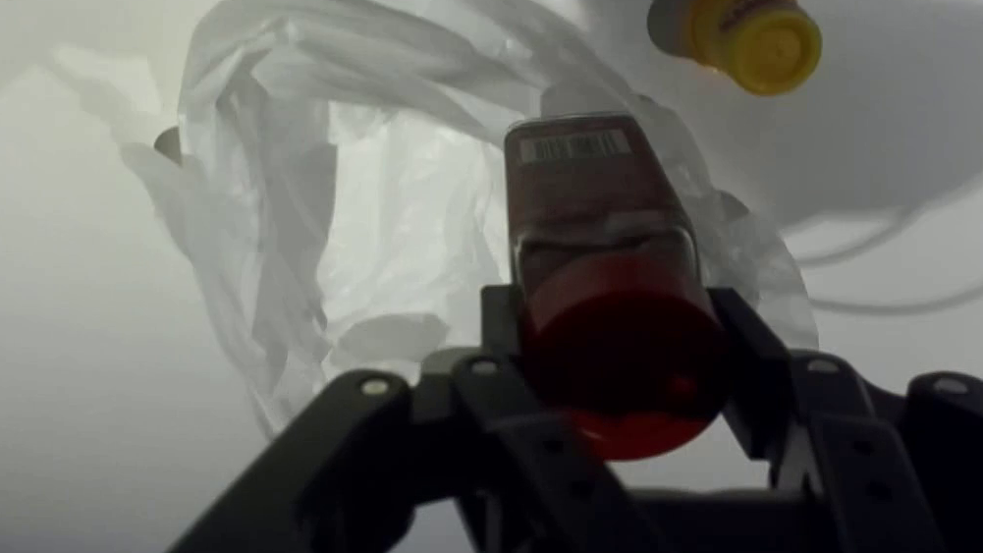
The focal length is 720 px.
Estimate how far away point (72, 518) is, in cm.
59.1
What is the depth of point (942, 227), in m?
0.418
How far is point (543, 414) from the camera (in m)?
0.106
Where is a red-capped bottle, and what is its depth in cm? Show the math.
Pixel: (623, 338)
Endpoints: (524, 296), (699, 276)
Size in pixels = √((699 − 524)² + (296 − 276)²) = 176 px
True size ≈ 3.6 cm
Depth = focal length × true size ÷ size in pixels = 720 × 3.6 ÷ 176 = 14.7 cm
